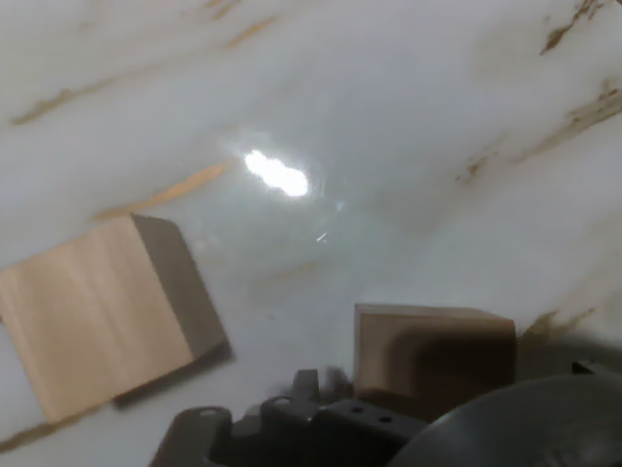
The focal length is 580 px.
Tell me how far into the scene pixel (369, 35) sits, measured from the camera.
[1] 11.1 inches
[2] 19.7 inches

1

What's the z-distance of pixel (581, 75) from the camera?
[1] 4.3 inches
[2] 6.9 inches
[3] 10.9 inches
[4] 2.7 inches

3

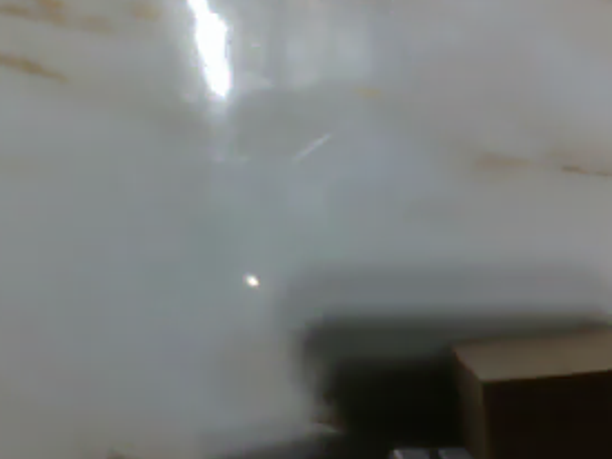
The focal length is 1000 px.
Tell me how far into the scene pixel (176, 208) sits, measured from the camera.
[1] 12.2 inches
[2] 21.3 inches

1

What's the z-distance of pixel (185, 119) from the camera?
[1] 12.1 inches
[2] 7.4 inches

1

